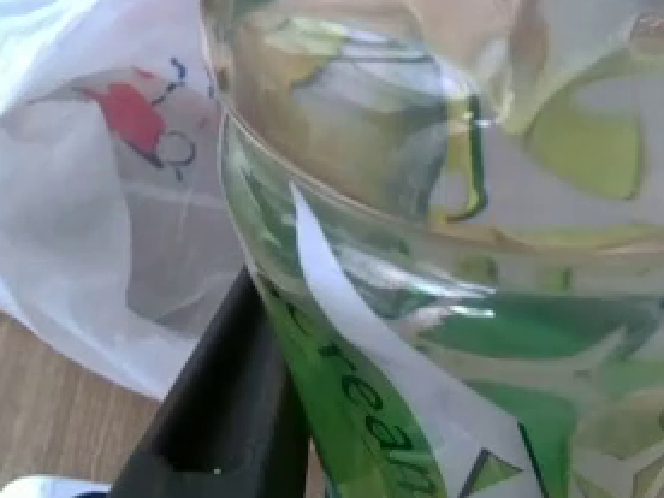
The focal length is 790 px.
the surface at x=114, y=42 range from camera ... 32.3 cm
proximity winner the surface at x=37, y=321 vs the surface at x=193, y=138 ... The surface at x=37, y=321
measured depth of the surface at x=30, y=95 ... 28.2 cm
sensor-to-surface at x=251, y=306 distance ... 11.0 cm
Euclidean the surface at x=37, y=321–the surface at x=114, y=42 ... 11.9 cm
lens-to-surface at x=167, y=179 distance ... 40.2 cm
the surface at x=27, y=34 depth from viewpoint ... 28.7 cm
